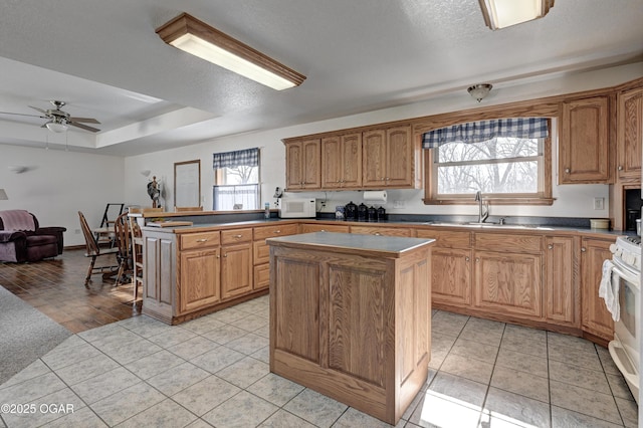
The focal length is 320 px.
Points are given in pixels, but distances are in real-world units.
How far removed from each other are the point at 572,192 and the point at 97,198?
9.50 metres

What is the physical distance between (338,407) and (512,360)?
1.41m

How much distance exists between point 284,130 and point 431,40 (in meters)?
3.22

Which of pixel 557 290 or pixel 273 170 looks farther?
pixel 273 170

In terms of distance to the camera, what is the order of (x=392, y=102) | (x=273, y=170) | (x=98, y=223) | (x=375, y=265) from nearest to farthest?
(x=375, y=265) < (x=392, y=102) < (x=273, y=170) < (x=98, y=223)

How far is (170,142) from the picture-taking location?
6.36 meters

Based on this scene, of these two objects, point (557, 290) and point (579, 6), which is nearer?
point (579, 6)

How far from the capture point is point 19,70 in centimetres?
358

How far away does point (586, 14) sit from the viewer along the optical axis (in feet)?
6.80

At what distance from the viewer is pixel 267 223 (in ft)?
12.8

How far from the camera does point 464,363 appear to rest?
89.6 inches

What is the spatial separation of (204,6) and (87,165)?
7722 mm

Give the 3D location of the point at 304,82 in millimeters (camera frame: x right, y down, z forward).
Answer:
(-170, -1347, 3271)

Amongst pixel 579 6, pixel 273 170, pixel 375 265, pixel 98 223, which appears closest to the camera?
pixel 375 265

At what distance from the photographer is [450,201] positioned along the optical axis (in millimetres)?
3785

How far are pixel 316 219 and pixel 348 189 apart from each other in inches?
31.3

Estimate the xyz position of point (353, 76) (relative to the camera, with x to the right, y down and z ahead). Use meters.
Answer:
(0.31, -1.34, 3.12)

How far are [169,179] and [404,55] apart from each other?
6.22 metres

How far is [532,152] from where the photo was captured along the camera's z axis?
133 inches

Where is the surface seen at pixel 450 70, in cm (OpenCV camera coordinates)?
(120, -133, 296)

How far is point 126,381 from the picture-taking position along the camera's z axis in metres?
2.05

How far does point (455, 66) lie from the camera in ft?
9.43
